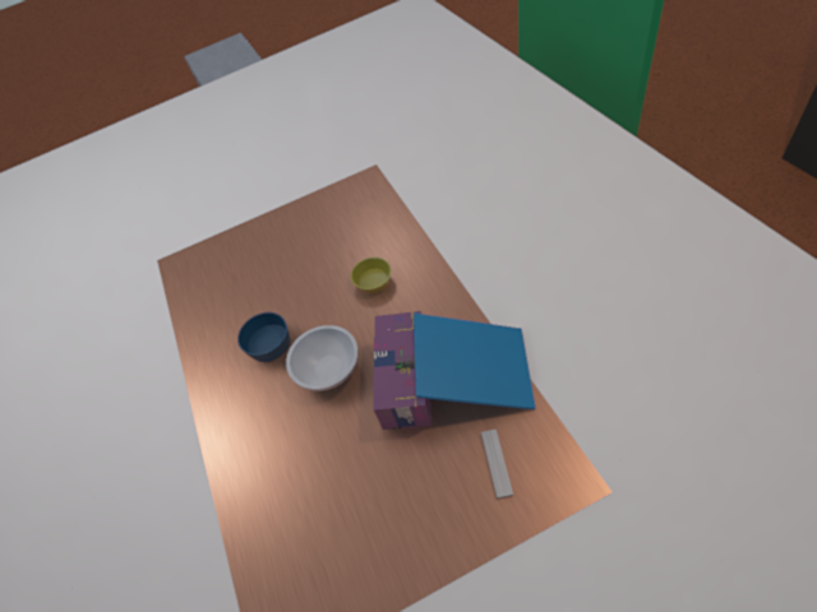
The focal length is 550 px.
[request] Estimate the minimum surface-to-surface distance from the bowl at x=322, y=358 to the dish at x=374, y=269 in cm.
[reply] 7.2 centimeters
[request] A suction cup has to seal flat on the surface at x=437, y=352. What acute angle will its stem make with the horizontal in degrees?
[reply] 65 degrees
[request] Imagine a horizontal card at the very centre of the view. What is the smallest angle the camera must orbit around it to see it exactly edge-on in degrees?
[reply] 53 degrees
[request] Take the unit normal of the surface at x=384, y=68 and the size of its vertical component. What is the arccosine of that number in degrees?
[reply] 0 degrees
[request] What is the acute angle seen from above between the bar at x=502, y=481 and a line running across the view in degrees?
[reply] 81 degrees
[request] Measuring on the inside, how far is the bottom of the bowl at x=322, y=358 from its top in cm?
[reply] 2.7 centimeters
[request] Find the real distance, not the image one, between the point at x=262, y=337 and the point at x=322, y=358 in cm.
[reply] 9.6 centimeters
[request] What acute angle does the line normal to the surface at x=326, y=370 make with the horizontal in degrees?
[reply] 90 degrees
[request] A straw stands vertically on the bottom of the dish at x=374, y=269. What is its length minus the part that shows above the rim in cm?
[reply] 1.6 centimeters
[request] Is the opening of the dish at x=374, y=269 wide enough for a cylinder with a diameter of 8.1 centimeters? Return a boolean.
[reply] false
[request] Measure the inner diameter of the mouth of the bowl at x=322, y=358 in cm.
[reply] 8.1 centimeters
